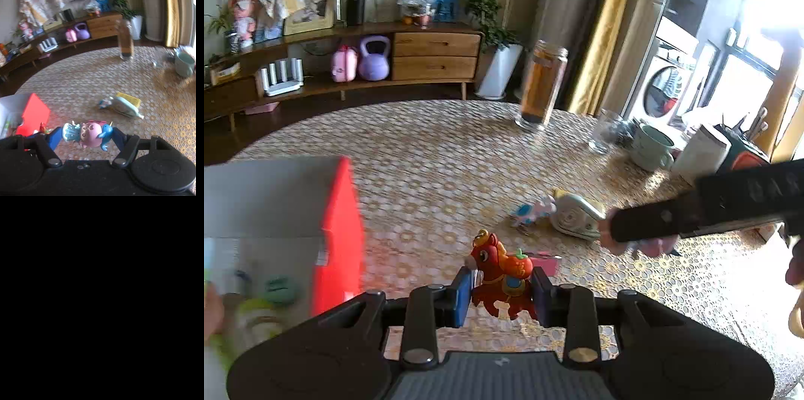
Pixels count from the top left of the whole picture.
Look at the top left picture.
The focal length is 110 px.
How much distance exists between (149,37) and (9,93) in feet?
8.181

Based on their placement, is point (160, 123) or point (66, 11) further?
point (66, 11)

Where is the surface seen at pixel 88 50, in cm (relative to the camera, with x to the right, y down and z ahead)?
(-12.8, -72.4, 158.6)

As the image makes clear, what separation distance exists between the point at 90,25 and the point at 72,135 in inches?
62.33

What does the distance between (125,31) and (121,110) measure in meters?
0.298

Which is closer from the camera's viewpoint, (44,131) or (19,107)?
(44,131)

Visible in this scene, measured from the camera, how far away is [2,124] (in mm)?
378

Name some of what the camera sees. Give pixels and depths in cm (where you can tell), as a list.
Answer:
- blue-white toy (105, 103): 32.1 cm
- yellow packet (130, 99): 30.9 cm
- pale blue tape dispenser (126, 107): 29.2 cm
- lace tablecloth (82, 81)
- open red box (14, 113)

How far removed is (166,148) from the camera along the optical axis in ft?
0.232

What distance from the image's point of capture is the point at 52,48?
5.209ft

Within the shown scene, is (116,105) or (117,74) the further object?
(117,74)

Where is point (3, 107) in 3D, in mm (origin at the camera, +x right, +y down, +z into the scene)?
(-452, 43, 401)

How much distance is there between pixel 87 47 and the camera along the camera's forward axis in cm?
164.5

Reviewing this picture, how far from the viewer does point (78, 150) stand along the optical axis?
279 millimetres

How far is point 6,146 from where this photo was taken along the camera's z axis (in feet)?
0.191

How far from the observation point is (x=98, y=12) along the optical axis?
50.24 inches

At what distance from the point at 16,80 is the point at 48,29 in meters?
1.073

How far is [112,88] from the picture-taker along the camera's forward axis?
1.279ft
